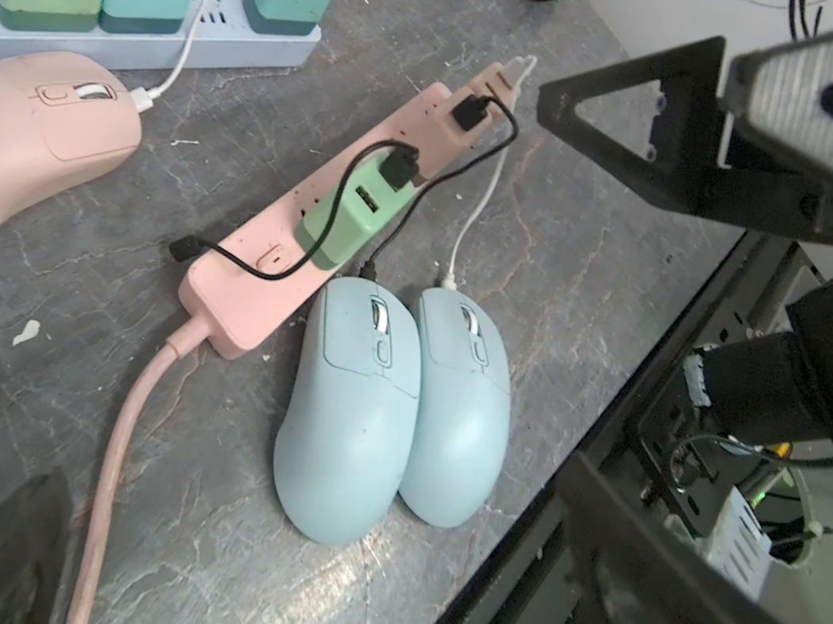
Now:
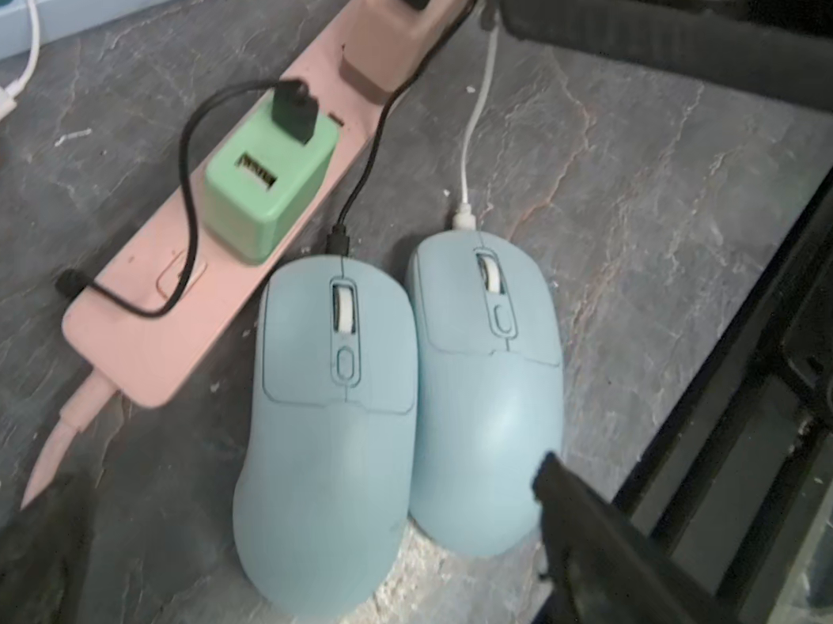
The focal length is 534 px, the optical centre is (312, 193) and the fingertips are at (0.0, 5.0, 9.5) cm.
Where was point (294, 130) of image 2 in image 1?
[392, 181]
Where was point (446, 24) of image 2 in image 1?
[489, 145]
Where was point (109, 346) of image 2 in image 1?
[222, 295]
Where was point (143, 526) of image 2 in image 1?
[203, 447]
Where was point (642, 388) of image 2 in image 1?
[549, 437]
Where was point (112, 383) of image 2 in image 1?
[216, 324]
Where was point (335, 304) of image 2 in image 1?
[374, 311]
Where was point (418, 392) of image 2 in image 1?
[420, 388]
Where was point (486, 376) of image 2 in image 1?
[466, 387]
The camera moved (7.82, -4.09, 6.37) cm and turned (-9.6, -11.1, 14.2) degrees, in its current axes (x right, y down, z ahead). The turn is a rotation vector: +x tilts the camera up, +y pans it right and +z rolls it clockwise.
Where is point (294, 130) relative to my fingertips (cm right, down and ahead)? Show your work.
Match in image 1: (392, 181)
Lens distortion: small
With the camera's turn undone = (392, 181) rotated by (9.6, 11.1, -14.2) degrees = (487, 54)
Shift in x = 487 - 294 = 193 px
Pixels from centre = 487 - 312 = 175 px
Depth = (focal length × move right - pixels from centre × move ahead) / shift = (534 × 7.82 - 175 × 6.37) / 193 = (4175.88 - 1114.75) / 193 = 3061.13 / 193 = 15.9 cm
Right of the camera ≈ -0.5 cm
Down from the camera ≈ -1.7 cm
Offset = (right, down, depth) - fingertips = (-0.5, -1.7, 15.9) - (0.0, 5.0, 9.5) = (-0.5, -6.7, 6.4) cm
Between the fingers? no
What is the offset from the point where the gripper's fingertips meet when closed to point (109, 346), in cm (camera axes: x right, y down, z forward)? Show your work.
Match in image 1: (222, 295)
Lens distortion: small
With the camera's turn undone = (222, 295) rotated by (9.6, 11.1, -14.2) degrees = (342, 210)
Shift in x = 342 - 109 = 233 px
Pixels from centre = 342 - 312 = 30 px
Depth = (focal length × move right - pixels from centre × move ahead) / shift = (534 × 7.82 - 30 × 6.37) / 233 = (4175.88 - 191.1) / 233 = 3984.78 / 233 = 17.1 cm
Right of the camera ≈ -6.5 cm
Down from the camera ≈ 4.6 cm
Offset = (right, down, depth) - fingertips = (-6.5, 4.6, 17.1) - (0.0, 5.0, 9.5) = (-6.5, -0.4, 7.6) cm
Between the fingers? no
